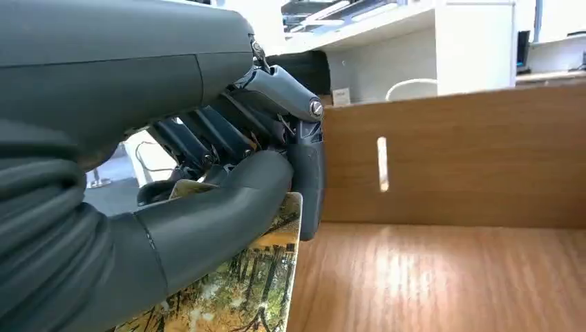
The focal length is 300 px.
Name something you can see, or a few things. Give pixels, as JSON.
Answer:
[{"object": "card", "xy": [242, 291]}]

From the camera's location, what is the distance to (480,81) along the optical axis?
18.93 inches
